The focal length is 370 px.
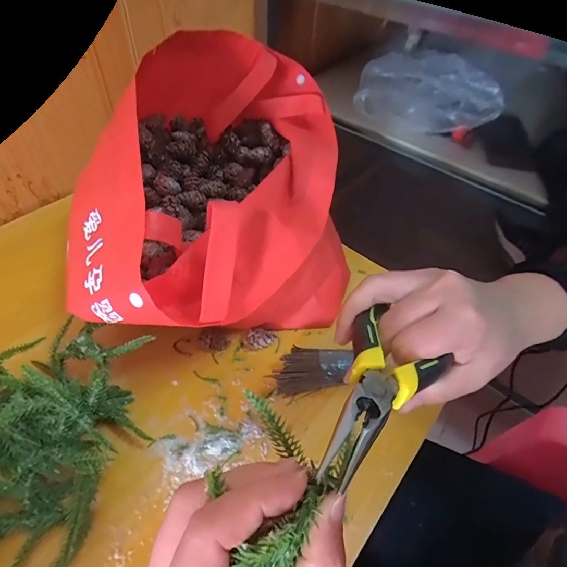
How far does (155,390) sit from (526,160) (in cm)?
66.1

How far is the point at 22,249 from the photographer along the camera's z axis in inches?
18.85

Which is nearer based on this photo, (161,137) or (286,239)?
(286,239)

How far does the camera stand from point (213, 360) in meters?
0.410

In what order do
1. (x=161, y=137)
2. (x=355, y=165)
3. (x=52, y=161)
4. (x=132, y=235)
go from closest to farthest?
(x=132, y=235) → (x=161, y=137) → (x=52, y=161) → (x=355, y=165)

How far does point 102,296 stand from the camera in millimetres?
292

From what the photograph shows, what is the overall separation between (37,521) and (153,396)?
0.128 meters

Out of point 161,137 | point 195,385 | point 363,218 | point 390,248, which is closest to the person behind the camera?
point 195,385

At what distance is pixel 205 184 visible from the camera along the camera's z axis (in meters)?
0.474

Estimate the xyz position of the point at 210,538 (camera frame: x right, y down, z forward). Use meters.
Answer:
(-0.024, 0.083, 0.121)

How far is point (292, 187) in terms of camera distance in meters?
0.401

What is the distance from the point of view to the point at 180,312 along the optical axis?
0.333 m

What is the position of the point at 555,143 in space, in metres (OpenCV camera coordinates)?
(0.422, -0.218, 0.579)

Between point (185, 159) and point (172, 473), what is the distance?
364 mm

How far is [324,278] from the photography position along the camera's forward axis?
0.414 meters

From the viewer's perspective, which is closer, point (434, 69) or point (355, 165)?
point (434, 69)

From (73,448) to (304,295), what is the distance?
25.4 centimetres

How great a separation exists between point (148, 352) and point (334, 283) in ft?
0.734

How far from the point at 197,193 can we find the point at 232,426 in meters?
0.264

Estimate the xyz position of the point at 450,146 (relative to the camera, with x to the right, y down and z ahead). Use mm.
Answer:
(287, -236, 643)

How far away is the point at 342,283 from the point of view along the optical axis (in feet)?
1.501

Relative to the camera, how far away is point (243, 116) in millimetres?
528

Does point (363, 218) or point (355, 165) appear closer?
point (355, 165)
